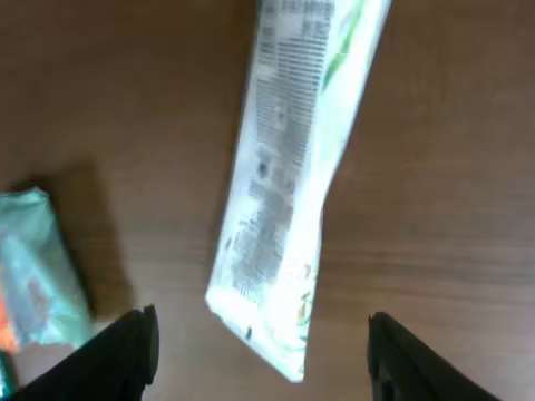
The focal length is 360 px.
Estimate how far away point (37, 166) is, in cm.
27.4
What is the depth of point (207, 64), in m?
0.204
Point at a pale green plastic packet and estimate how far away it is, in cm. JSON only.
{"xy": [46, 300], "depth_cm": 24.6}
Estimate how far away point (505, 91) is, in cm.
15.5
